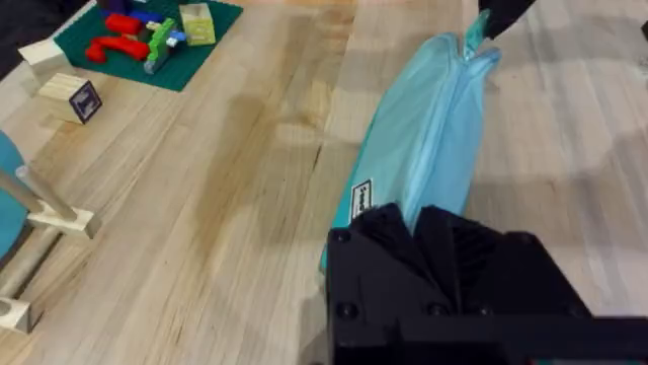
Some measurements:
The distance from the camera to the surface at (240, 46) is 412 mm.
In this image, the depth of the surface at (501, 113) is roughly 379 mm.
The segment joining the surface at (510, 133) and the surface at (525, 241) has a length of 269 mm.
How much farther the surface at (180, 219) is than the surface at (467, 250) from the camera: 154 mm.
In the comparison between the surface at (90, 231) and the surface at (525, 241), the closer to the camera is the surface at (525, 241).
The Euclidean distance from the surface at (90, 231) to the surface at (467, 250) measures 258 mm.
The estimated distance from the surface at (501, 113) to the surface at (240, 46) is 289 mm.
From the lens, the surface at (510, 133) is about 363 mm away.
